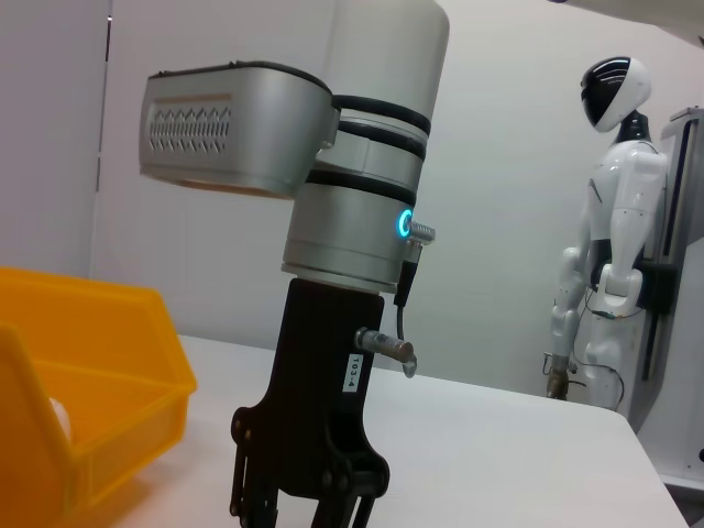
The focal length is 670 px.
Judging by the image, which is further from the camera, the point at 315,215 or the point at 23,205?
the point at 23,205

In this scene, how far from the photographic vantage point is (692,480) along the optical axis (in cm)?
184.2

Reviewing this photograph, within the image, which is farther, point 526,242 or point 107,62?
point 526,242

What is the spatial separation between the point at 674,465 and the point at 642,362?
30.0cm

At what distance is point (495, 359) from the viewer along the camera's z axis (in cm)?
259.1

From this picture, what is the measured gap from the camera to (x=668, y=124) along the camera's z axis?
194.2cm

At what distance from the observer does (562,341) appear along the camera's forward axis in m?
2.23

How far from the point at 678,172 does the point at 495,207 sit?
0.77m

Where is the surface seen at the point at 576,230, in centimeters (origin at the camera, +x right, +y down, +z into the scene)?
(86.9, -13.6, 252.4)

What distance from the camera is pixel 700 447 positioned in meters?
1.83

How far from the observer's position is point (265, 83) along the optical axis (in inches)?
10.10

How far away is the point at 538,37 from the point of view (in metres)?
2.46

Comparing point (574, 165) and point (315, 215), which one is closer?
point (315, 215)

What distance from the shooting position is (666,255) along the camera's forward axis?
6.132 feet

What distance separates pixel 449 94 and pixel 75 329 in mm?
2258

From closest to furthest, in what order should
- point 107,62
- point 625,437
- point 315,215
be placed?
1. point 315,215
2. point 625,437
3. point 107,62

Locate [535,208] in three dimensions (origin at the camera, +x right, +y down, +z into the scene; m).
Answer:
(0.717, -0.220, 2.535)

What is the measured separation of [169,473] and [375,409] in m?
0.23

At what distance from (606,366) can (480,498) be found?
1.43 meters

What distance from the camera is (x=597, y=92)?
1.92 meters

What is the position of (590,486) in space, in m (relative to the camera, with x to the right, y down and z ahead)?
(0.185, 0.166, 0.510)

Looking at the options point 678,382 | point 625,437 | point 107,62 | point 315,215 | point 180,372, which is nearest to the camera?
point 315,215

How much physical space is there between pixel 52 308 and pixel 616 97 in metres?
1.80
